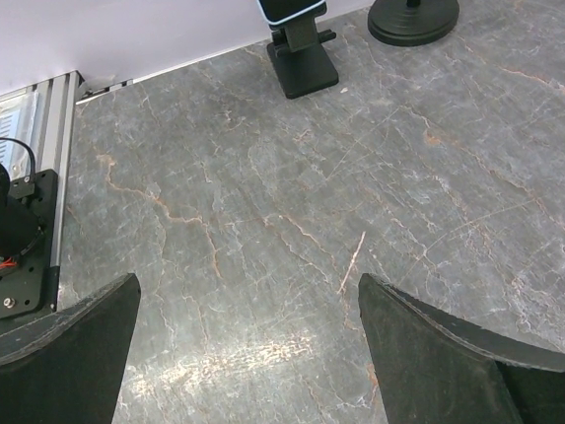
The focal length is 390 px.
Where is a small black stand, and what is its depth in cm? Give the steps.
Pixel: (403, 21)
Edges: (368, 20), (457, 20)
Size in pixels = 457 - 368 = 89 px
True size ≈ 10.8 cm
Distance = focal length · true size / size in pixels = 390 · 10.8 / 89 = 47.3 cm
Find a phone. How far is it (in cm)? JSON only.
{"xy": [280, 8], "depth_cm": 41.0}
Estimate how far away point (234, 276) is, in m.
0.384
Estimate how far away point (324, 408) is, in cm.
31.0
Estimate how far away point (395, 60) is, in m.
0.481
